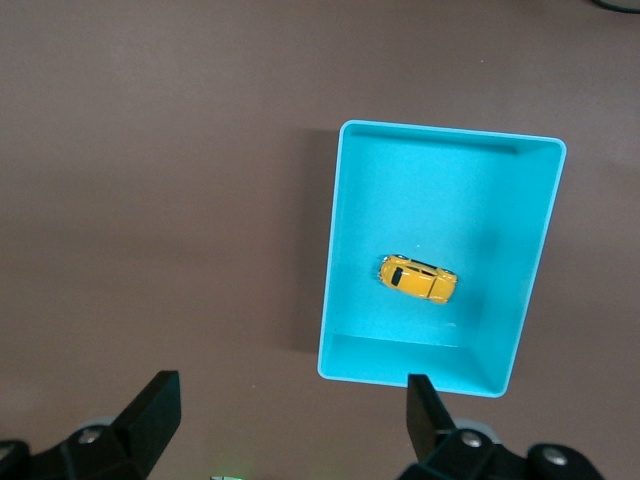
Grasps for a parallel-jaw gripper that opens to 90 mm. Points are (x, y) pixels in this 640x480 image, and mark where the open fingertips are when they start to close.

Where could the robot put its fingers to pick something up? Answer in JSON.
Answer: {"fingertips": [[408, 248], [429, 305]]}

